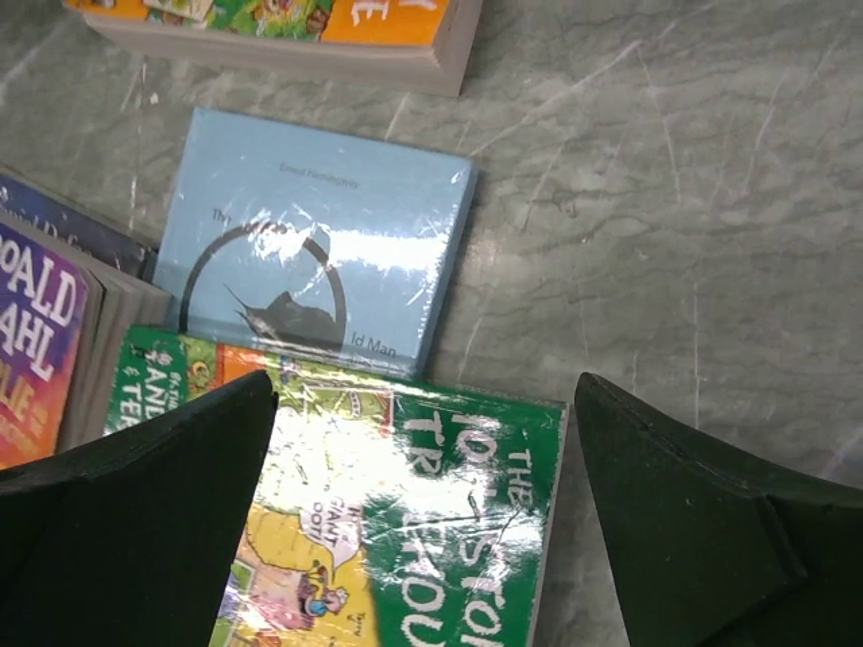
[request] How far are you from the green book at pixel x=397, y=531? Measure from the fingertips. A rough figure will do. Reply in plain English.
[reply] The gap is 8 centimetres.
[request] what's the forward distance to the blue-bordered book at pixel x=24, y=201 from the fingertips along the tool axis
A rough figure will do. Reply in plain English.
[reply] Estimated 15 centimetres.
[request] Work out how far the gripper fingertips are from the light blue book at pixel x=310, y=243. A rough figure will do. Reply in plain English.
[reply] About 12 centimetres.
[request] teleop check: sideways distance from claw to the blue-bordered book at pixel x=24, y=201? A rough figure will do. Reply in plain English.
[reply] Probably 22 centimetres to the left.
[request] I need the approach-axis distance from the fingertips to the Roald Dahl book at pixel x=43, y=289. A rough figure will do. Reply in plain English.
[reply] Roughly 9 centimetres.
